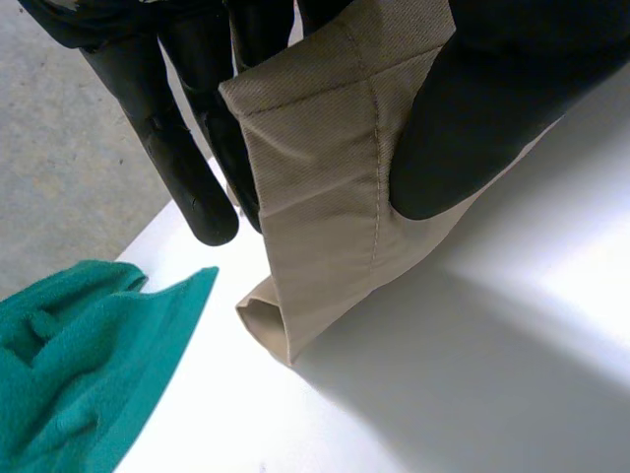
[INFO] the spot at 484,380 farther than the spot at 562,447 by: 2.8 cm
[INFO] the spot at 390,431 distance to camera: 16.9 cm
[INFO] the spot at 58,88 camera distance: 56.6 cm
[INFO] the spot at 553,304 depth value: 16.7 cm
[INFO] depth at the spot at 136,392: 30.4 cm
